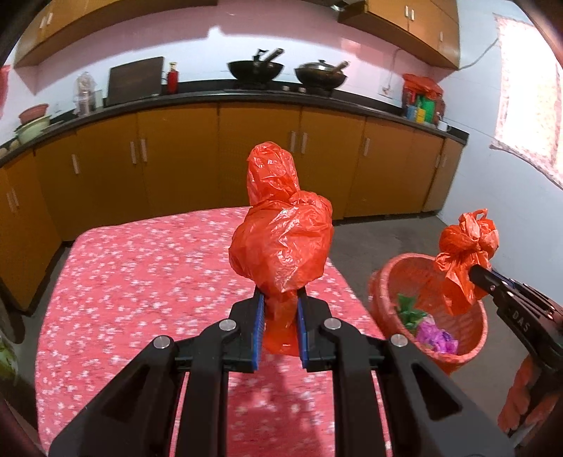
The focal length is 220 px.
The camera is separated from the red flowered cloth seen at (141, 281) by 295mm.
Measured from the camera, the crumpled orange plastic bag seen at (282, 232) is 103mm away.
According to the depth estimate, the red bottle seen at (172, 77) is 975mm from the camera.
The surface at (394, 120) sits 1016mm from the camera.
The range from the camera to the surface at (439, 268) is 173mm.
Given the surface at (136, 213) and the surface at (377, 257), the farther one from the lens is the surface at (377, 257).
